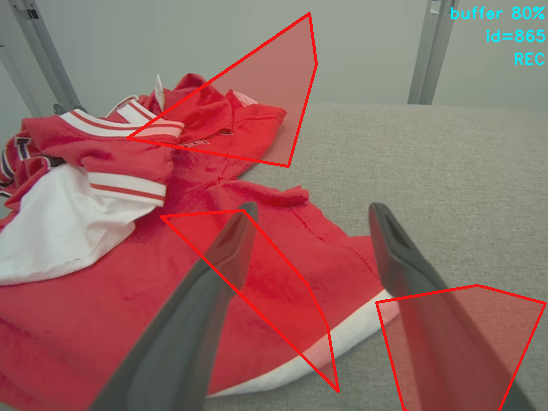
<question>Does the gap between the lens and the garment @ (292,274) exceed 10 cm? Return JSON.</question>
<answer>{"answer": true}</answer>
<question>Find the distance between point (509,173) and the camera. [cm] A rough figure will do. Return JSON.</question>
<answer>{"answer_cm": 25}</answer>
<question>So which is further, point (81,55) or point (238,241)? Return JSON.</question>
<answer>{"answer": "point (81,55)"}</answer>
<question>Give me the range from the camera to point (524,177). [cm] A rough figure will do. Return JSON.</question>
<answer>{"answer_cm": 25}</answer>
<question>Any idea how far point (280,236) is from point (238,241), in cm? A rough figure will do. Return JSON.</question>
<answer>{"answer_cm": 12}</answer>
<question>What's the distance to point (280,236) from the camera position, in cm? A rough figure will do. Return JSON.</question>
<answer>{"answer_cm": 20}</answer>
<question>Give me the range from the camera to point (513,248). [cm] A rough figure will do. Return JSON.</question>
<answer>{"answer_cm": 19}</answer>
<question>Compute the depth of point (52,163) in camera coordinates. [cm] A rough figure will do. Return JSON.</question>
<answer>{"answer_cm": 26}</answer>
